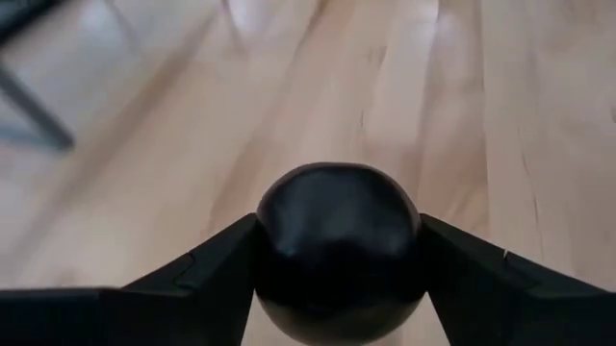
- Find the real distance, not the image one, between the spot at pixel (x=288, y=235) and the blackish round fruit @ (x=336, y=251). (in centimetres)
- About 1.4 cm
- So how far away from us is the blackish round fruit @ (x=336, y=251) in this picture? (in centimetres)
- About 8.2 cm
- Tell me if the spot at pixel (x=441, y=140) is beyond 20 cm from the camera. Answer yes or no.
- Yes
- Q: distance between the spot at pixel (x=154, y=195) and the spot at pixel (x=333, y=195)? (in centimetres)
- About 19.7 cm
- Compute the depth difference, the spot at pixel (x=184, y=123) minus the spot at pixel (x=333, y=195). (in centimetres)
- About 19.3 cm
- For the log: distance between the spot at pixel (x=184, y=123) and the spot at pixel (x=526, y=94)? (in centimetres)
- About 30.0 cm
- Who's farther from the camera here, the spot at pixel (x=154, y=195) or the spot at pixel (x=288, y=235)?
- The spot at pixel (x=154, y=195)
